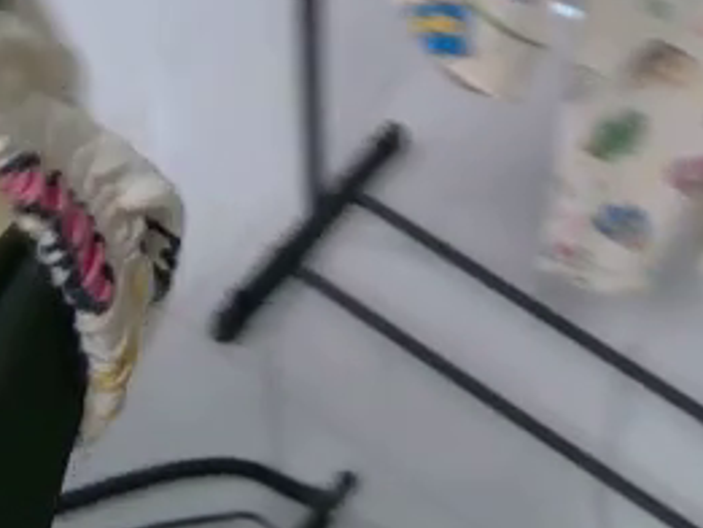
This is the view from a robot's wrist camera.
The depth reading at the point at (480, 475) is 3.5 feet.
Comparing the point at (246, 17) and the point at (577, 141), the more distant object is the point at (246, 17).
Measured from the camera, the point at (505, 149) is 4.2 feet away.
